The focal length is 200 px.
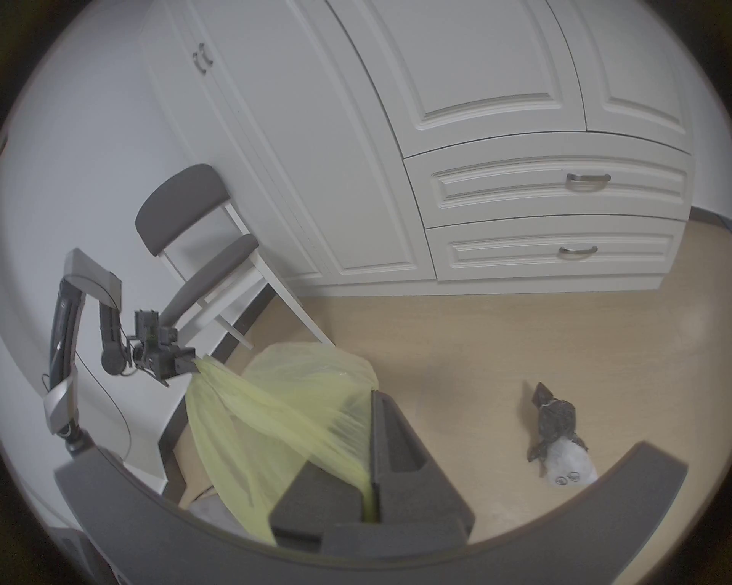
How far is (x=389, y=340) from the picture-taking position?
613 mm

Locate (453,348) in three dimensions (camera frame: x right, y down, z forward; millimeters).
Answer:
(239, 151, 503)

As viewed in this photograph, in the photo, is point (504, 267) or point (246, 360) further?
point (246, 360)

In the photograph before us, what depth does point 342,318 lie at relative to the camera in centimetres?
78.2

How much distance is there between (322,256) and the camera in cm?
72.4

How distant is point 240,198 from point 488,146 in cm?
80.7

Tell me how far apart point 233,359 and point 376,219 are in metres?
0.96

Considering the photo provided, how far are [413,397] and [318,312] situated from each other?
56.8 centimetres

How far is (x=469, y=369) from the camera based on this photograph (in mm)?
443

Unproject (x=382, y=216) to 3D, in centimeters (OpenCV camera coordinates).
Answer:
(4.4, -20.6, 51.3)

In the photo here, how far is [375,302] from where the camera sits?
773 mm

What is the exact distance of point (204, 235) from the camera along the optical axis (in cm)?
81.1

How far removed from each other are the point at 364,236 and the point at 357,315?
31.1 cm

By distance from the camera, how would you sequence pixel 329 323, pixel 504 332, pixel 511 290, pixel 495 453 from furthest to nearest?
pixel 329 323, pixel 511 290, pixel 504 332, pixel 495 453

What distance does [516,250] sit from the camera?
0.42 metres

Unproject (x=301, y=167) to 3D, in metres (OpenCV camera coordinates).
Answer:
(-0.178, -0.349, 0.476)

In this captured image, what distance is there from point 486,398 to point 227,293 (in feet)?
2.19

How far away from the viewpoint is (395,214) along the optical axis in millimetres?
494

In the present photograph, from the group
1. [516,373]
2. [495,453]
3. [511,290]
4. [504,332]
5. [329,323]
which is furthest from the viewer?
[329,323]

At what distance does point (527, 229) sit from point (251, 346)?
115.3cm

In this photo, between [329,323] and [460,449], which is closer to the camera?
[460,449]

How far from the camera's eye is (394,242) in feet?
1.85

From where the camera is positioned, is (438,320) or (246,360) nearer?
(438,320)
